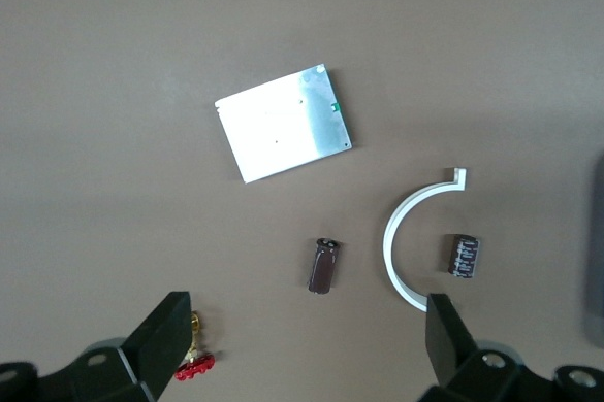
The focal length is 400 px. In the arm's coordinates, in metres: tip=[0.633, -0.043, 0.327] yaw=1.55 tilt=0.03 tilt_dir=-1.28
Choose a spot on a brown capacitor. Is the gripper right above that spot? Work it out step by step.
Brown capacitor: pixel (326, 246)
Spot straight below the gripper: (334, 187)
Error right in the picture ≈ -0.010 m
Error up in the picture ≈ -0.069 m
Picture right, in the arm's axes = (cos(yaw), sin(yaw)) = (cos(1.55), sin(1.55)) = (0.021, 1.000)
Picture up, in the arm's axes = (-sin(yaw), cos(yaw)) = (-1.000, 0.021)
Move = error right * picture right + error up * picture up = -0.010 * (0.021, 1.000) + (-0.069) * (-1.000, 0.021) = (0.069, -0.011) m
Goal = tip + move = (0.633, -0.043) + (0.069, -0.011) = (0.702, -0.054) m
Distance to move = sqrt(0.069^2 + (-0.011)^2) = 0.070 m
Lined up (within 0.02 m)? 0.070 >= 0.02, so no
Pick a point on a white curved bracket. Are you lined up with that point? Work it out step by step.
White curved bracket: pixel (416, 299)
Spot straight below the gripper: (334, 187)
Error right in the picture ≈ 0.100 m
Error up in the picture ≈ -0.138 m
Picture right, in the arm's axes = (cos(yaw), sin(yaw)) = (cos(1.55), sin(1.55)) = (0.021, 1.000)
Picture up, in the arm's axes = (-sin(yaw), cos(yaw)) = (-1.000, 0.021)
Move = error right * picture right + error up * picture up = 0.100 * (0.021, 1.000) + (-0.138) * (-1.000, 0.021) = (0.140, 0.097) m
Goal = tip + move = (0.633, -0.043) + (0.140, 0.097) = (0.773, 0.054) m
Distance to move = sqrt(0.140^2 + 0.097^2) = 0.170 m
Lined up (within 0.02 m)? 0.170 >= 0.02, so no
